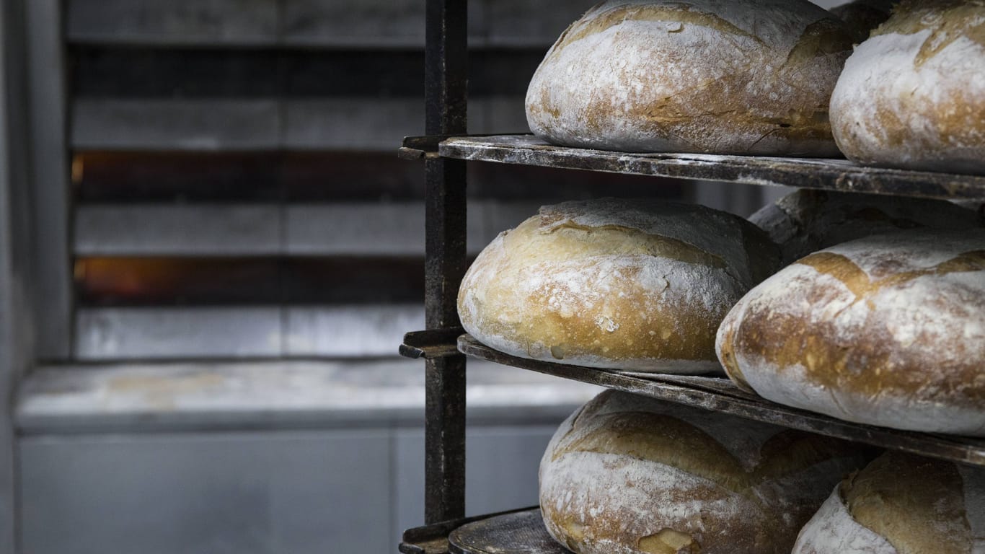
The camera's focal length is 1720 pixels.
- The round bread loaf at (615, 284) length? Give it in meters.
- 0.27 metres
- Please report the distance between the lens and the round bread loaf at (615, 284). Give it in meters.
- 1.44 metres
